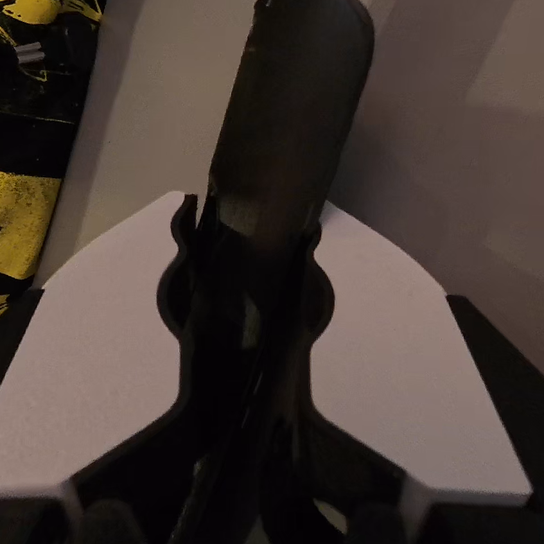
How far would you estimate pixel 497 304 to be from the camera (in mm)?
109

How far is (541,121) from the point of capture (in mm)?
107

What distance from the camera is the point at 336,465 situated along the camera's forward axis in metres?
0.07

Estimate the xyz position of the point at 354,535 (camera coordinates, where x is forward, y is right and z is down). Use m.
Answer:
(0.061, 0.009, 0.029)

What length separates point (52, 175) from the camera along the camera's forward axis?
0.31 m

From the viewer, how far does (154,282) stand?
0.310ft

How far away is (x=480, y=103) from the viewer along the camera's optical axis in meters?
0.12

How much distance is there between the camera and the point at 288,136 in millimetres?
104

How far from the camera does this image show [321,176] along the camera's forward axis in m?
0.11

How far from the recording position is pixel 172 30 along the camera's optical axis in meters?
0.23
